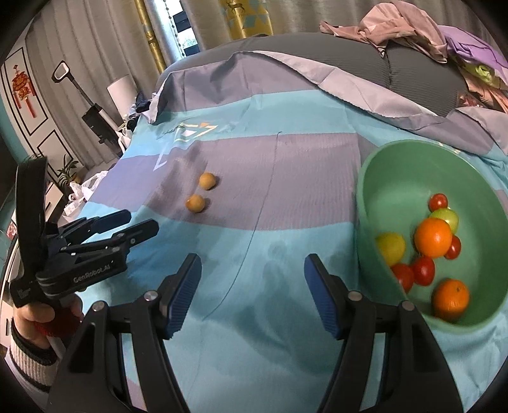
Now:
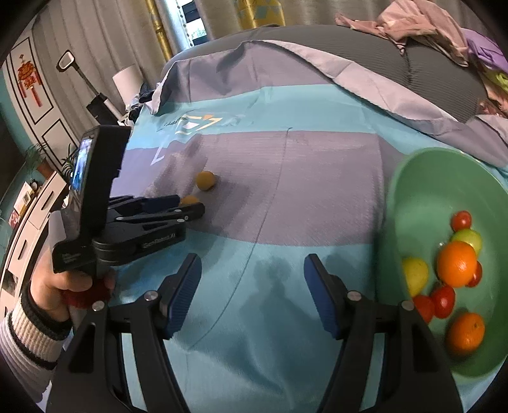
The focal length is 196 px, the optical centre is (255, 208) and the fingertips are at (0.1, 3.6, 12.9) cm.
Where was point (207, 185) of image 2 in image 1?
[209, 185]
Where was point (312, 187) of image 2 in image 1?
[301, 181]
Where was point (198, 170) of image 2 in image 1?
[200, 172]
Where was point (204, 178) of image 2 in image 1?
[206, 178]
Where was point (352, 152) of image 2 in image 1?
[335, 150]
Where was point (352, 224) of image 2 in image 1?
[336, 208]
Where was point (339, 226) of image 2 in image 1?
[325, 211]
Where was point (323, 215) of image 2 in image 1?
[311, 203]
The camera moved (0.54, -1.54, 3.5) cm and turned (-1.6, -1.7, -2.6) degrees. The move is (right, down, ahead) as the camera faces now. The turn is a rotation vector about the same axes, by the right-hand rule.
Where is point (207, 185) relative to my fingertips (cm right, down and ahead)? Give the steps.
Same point in image 1: (209, 185)
Lens distortion: small
Corrected for the turn = (209, 185) rotated by (1.6, 1.7, 2.6) degrees = (216, 178)
Parallax in x = 216 − 207 = 9 px, too small to triangulate
Depth ≈ 25.5 cm
Right of the camera = (x − centre x) × depth / focal length = (207 − 255) × 25.5 / 196 = -6.2 cm
Down from the camera = (y − centre y) × depth / focal length = (185 − 208) × 25.5 / 196 = -3.0 cm
From the fingertips = (right, down, depth) − fingertips = (-6.2, -3.0, 25.5) − (0.1, 3.6, 12.9) = (-6.3, -6.6, 12.6) cm
Between the fingers? no
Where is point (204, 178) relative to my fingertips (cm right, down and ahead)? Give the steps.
Same point in image 1: (206, 178)
Lens distortion: small
Corrected for the turn = (206, 178) rotated by (1.6, 1.7, 2.6) degrees = (213, 171)
Parallax in x = 213 − 204 = 9 px, too small to triangulate
Depth ≈ 25.4 cm
Right of the camera ≈ -6.8 cm
Down from the camera ≈ -4.0 cm
From the fingertips = (right, down, depth) − fingertips = (-6.8, -4.0, 25.4) − (0.1, 3.6, 12.9) = (-6.9, -7.6, 12.5) cm
Between the fingers? no
